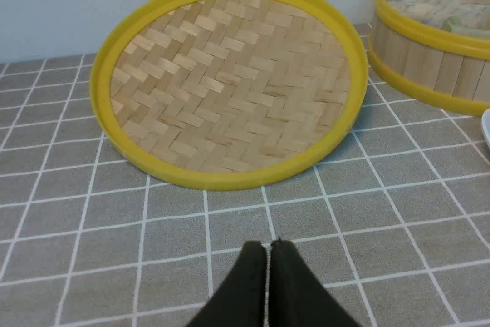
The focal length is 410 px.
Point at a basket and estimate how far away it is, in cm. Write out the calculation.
Location: (438, 68)
Edge pixels: (444, 109), (465, 36)
Span in the image = √((465 - 444)² + (109 - 36)²) = 76 px
Real span ≈ 7.1 cm
Depth = focal length × real span / span in the image = 410 × 7.1 / 76 = 38.3 cm
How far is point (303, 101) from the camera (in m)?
0.39
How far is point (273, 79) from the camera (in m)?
0.42
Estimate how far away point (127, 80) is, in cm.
40.0
